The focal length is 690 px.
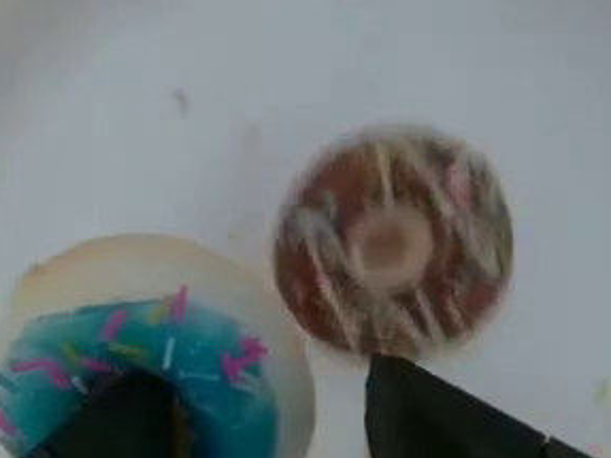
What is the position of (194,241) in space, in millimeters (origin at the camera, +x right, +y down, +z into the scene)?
(-25, 3, 150)

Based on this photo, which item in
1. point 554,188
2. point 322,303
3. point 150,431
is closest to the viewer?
point 150,431

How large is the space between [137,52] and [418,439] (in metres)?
0.099

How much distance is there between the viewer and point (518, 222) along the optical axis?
0.511 ft

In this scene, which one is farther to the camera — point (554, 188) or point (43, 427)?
point (554, 188)

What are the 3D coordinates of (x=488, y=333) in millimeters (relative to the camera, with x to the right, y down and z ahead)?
(39, 23, 157)

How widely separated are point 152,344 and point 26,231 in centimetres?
6.8

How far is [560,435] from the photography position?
16.0cm

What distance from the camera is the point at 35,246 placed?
146 millimetres

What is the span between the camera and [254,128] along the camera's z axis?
5.90 inches

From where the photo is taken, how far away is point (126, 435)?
74 millimetres

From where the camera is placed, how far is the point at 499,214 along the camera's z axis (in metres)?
0.137

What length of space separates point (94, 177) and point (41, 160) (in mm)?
12

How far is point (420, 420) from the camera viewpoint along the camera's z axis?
85mm

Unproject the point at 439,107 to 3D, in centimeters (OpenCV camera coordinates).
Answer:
(2.7, -2.5, 15.2)

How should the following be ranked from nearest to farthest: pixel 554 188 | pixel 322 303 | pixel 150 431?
pixel 150 431 → pixel 322 303 → pixel 554 188

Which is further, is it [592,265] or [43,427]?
[592,265]

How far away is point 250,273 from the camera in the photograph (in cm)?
15.0

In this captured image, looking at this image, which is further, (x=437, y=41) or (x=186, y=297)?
(x=437, y=41)

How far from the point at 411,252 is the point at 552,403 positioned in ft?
0.171

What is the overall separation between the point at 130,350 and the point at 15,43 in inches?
3.00

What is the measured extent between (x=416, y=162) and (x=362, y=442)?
0.065m

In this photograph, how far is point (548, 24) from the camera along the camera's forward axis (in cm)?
14.9
